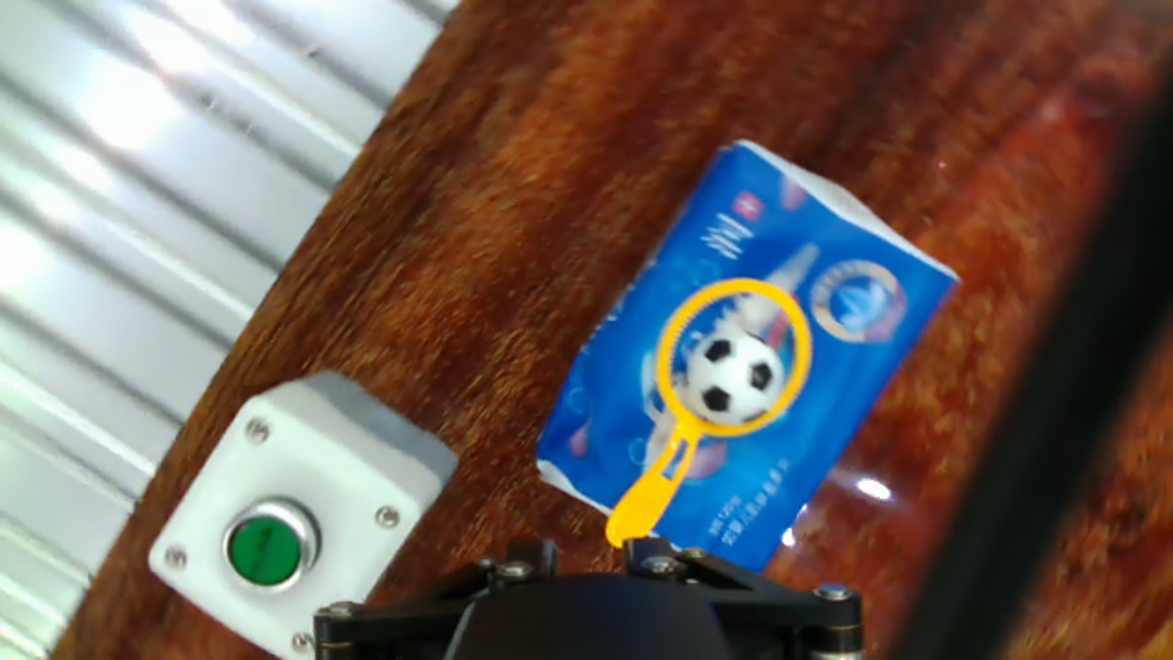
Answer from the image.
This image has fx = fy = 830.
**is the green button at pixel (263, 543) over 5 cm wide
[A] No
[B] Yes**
[A] No

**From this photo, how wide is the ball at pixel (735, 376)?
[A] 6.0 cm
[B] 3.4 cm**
[B] 3.4 cm

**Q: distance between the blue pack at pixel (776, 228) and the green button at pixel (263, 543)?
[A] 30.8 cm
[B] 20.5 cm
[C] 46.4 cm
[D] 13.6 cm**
[B] 20.5 cm

